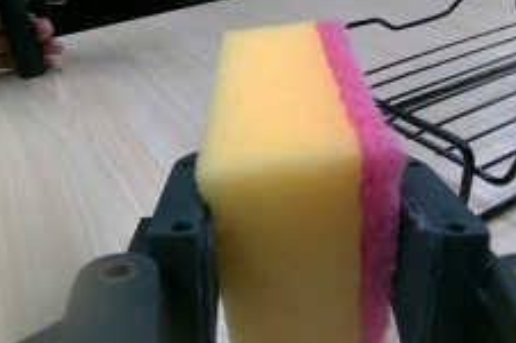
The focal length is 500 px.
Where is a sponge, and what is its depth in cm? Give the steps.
Location: (302, 156)
Edge pixels: (215, 227), (396, 227)
Span in the image = 396 − 215 = 181 px
True span ≈ 2.9 cm
Distance from the camera = focal length × true span / span in the image = 500 × 2.9 / 181 = 8.0 cm
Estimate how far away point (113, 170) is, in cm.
28.8
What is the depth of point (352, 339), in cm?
8.8
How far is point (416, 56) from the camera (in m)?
0.393
